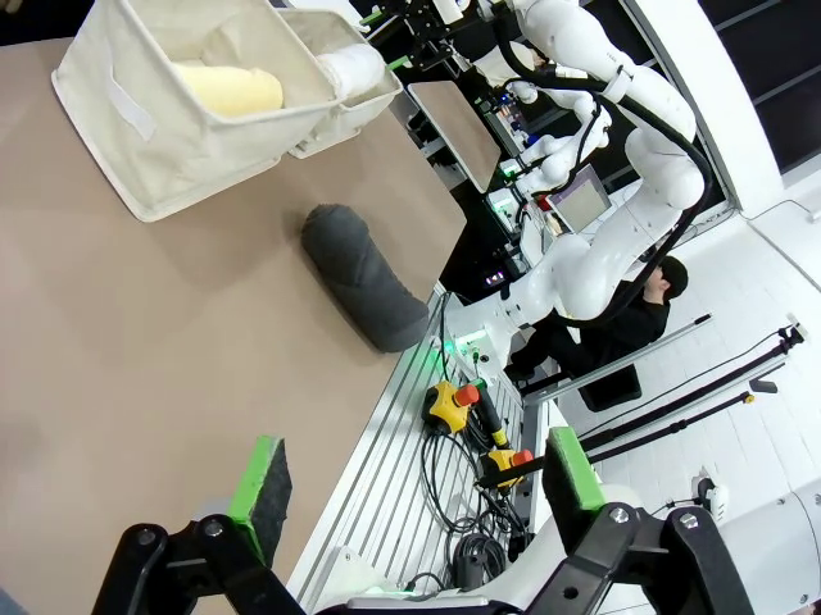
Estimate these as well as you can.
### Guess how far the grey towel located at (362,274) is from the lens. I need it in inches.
21.8 in

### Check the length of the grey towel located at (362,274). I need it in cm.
20.8 cm

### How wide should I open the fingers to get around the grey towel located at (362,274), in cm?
7.8 cm

